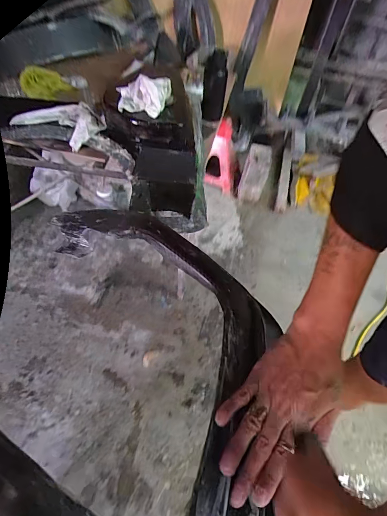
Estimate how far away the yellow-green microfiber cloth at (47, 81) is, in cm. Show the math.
Endpoints: (19, 81), (75, 87)
Real size: about 25.5 cm
Size in the image = sqrt((75 - 19)^2 + (87 - 81)^2) = 56 px
Focal length: about 330 px
Distance = focal length * real size / size in the image = 330 * 25.5 / 56 = 150.3 cm
